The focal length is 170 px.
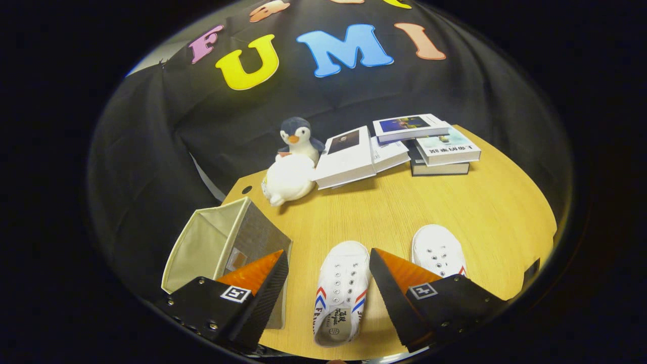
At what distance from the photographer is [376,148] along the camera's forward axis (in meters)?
0.461

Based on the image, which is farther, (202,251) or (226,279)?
(202,251)

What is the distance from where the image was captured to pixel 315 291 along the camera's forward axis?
24.7 cm

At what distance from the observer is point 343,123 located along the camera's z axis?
668mm

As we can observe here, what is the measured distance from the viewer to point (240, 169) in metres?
0.829

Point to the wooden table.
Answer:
(404, 202)

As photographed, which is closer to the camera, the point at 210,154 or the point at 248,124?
the point at 248,124

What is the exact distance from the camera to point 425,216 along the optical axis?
0.959 ft

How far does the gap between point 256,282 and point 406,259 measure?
0.830ft

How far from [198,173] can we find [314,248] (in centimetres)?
92.5

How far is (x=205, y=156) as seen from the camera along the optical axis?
75.6 cm

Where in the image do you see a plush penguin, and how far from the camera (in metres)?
(298, 140), 0.487 metres

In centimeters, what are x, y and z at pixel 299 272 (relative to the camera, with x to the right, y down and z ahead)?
(-5.6, 19.1, 28.9)

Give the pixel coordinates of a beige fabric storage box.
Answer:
(223, 242)

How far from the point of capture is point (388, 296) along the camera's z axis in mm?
85

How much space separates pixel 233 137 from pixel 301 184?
1.833 ft

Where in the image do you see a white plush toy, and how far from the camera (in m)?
(289, 179), 0.427 m

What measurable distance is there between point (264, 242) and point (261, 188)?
38.5 centimetres

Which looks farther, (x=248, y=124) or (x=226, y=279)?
(x=248, y=124)

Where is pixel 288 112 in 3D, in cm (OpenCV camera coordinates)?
(-17.0, -37.9, 63.7)

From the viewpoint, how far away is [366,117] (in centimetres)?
64.0
